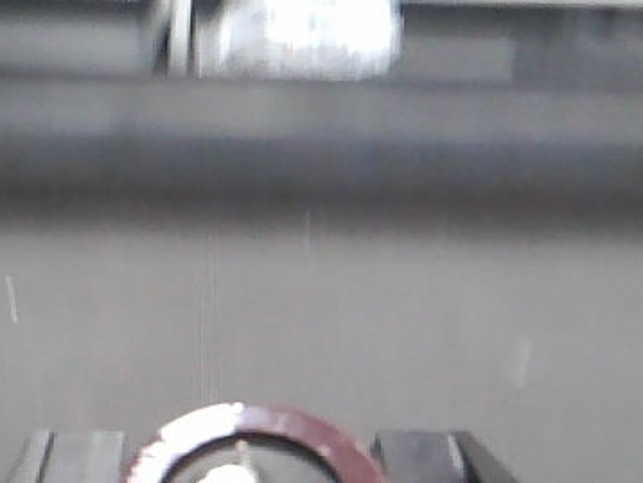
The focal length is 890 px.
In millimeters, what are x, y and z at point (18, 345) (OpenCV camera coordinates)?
(-174, 60, 499)

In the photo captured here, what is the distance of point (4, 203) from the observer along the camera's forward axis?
618mm

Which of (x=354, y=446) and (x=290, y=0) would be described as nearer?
(x=354, y=446)

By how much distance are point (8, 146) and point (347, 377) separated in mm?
286

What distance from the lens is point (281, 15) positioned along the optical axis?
1.330 meters

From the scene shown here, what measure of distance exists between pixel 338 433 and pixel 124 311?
45.9 centimetres

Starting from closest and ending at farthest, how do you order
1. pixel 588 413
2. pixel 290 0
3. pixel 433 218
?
pixel 588 413 → pixel 433 218 → pixel 290 0

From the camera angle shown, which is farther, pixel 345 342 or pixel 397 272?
pixel 397 272

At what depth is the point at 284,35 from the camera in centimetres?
132.3

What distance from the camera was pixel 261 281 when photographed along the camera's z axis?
585mm

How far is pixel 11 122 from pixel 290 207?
20.4 centimetres

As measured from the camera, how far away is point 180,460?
0.092 meters

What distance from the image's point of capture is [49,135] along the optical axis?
59.5 centimetres

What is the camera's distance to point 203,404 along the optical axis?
0.484 m

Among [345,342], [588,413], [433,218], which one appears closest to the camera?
[588,413]

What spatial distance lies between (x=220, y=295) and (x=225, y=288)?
1.0cm

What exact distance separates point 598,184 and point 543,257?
6.7 centimetres

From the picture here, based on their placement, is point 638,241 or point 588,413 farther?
point 638,241

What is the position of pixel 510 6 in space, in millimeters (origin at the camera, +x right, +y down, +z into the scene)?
(334, -417, 1624)

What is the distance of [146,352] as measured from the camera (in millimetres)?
504

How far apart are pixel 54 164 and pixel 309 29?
77.7cm

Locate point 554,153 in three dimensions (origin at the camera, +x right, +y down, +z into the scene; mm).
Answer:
(163, -62, 644)

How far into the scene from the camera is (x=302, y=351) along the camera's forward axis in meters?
0.521
